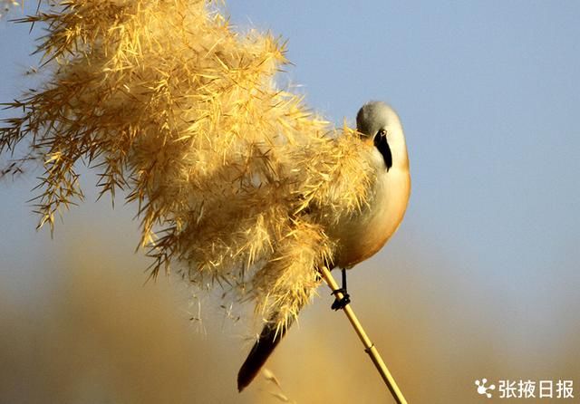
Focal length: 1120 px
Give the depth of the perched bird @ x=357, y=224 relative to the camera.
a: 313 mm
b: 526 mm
b
